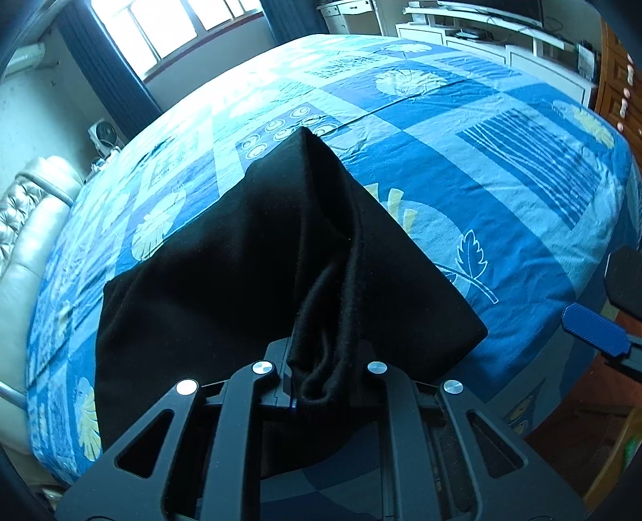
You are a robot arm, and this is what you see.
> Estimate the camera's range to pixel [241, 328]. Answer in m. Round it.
around 0.13 m
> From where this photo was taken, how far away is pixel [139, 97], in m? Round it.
around 1.68 m
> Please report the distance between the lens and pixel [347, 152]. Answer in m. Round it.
around 0.24 m
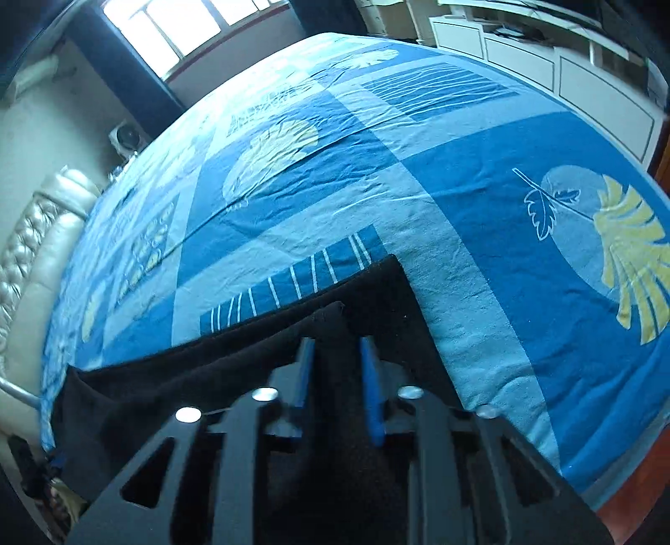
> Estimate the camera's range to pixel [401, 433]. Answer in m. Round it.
around 0.06 m
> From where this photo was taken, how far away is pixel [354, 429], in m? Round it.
around 0.09 m
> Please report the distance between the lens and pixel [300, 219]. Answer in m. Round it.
around 0.17 m
